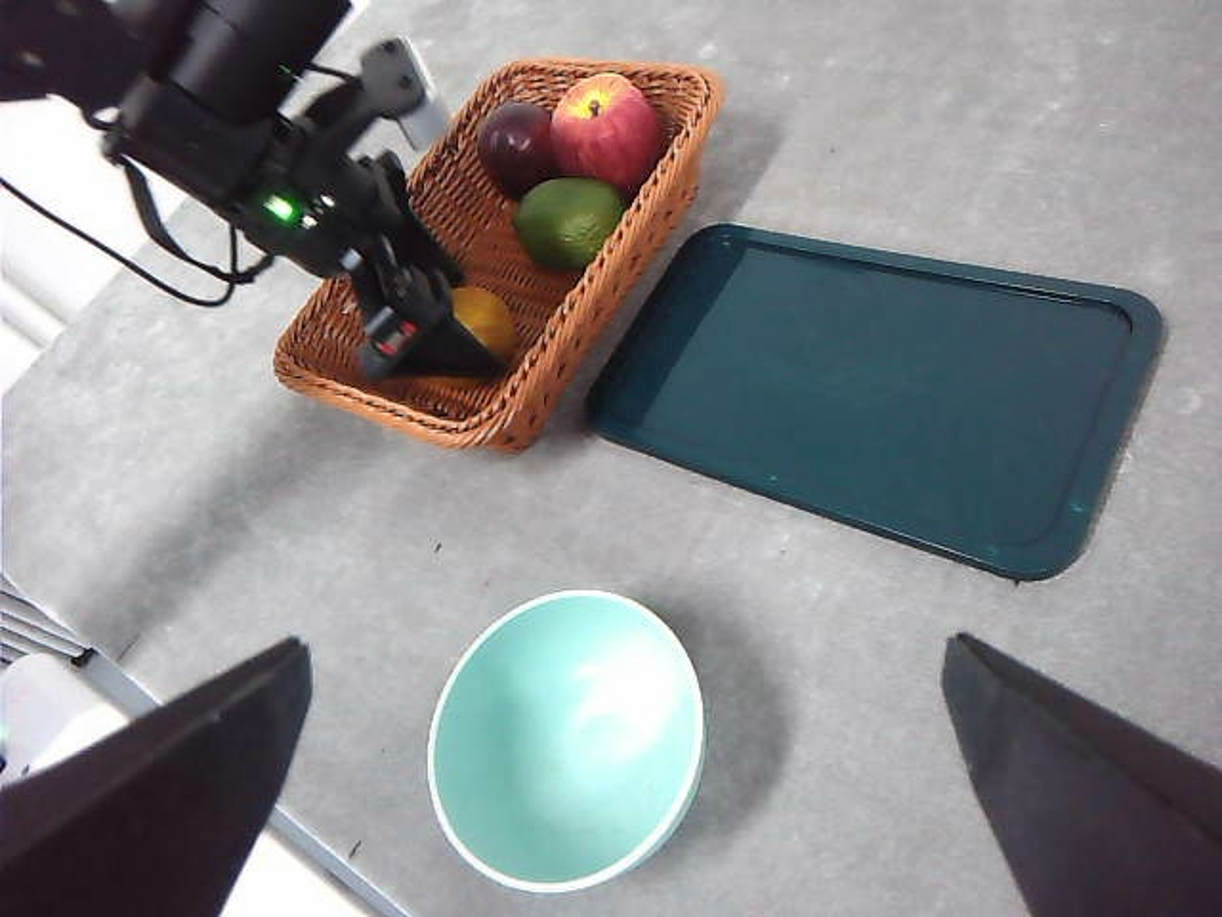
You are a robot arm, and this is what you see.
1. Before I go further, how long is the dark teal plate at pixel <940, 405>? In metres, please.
0.266 metres
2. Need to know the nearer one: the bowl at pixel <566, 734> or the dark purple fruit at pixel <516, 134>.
the bowl
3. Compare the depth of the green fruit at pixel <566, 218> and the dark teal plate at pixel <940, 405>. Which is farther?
the green fruit
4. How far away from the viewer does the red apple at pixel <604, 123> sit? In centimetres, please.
51.9 centimetres
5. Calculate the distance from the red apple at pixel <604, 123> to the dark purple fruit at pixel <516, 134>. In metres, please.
0.070 metres
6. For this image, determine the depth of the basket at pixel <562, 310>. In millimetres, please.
469 millimetres
